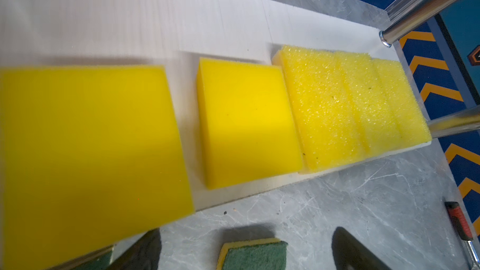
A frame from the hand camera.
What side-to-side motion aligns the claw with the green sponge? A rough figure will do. Right: 5 millimeters
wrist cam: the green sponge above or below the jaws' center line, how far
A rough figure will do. Down: 89 millimeters
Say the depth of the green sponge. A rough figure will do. Approx. 167 millimeters
